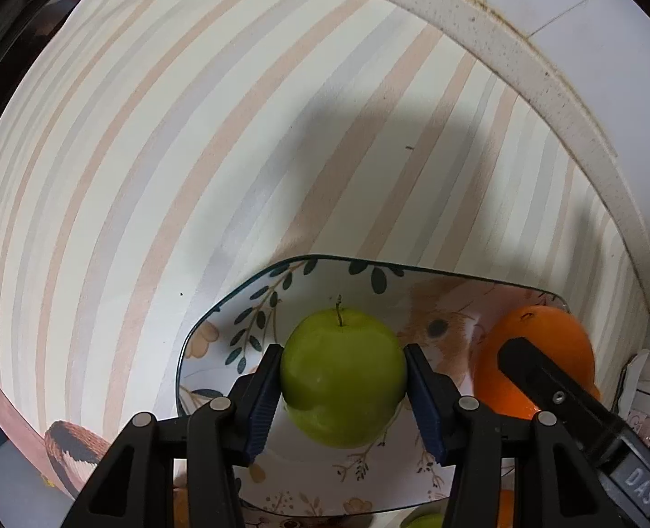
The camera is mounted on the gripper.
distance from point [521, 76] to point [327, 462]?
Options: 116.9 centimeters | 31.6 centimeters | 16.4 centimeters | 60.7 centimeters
31.6 centimeters

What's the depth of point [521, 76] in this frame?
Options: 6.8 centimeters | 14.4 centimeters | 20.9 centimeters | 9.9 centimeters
14.4 centimeters

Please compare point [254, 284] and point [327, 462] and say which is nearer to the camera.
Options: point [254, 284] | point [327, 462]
point [254, 284]

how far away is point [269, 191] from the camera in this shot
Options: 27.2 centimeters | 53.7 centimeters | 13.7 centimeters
13.7 centimeters

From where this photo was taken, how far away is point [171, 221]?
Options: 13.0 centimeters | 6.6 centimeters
13.0 centimeters

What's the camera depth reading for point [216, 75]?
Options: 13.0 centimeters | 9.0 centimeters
13.0 centimeters

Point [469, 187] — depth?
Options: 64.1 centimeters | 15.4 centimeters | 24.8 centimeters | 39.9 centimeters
15.4 centimeters

